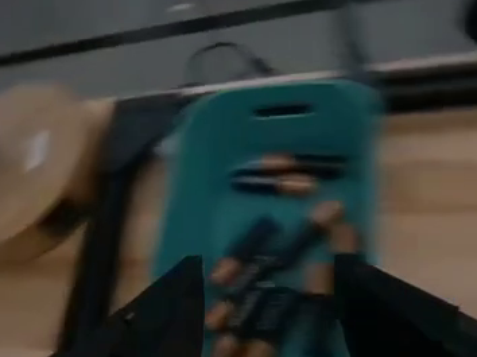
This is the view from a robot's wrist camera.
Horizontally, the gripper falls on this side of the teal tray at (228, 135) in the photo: right
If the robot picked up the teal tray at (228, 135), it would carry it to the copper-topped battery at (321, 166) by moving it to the right in the frame.
